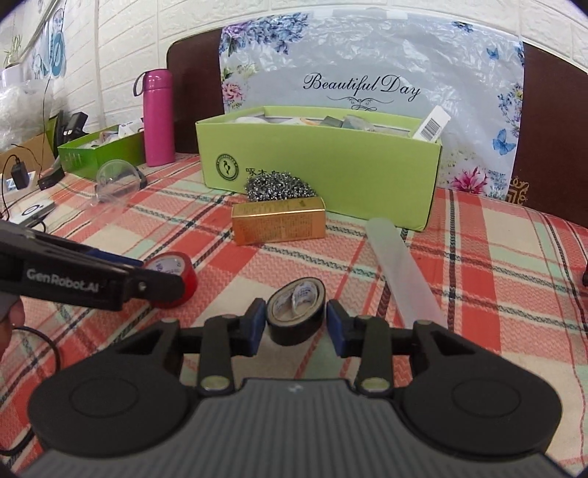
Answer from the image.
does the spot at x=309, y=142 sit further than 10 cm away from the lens yes
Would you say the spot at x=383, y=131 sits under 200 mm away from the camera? no
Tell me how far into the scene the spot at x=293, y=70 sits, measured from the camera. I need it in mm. ~364 mm
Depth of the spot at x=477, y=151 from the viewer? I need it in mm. ~307 mm
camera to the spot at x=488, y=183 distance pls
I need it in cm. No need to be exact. ~32 cm
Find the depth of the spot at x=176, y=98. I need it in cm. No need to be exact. ~49 cm
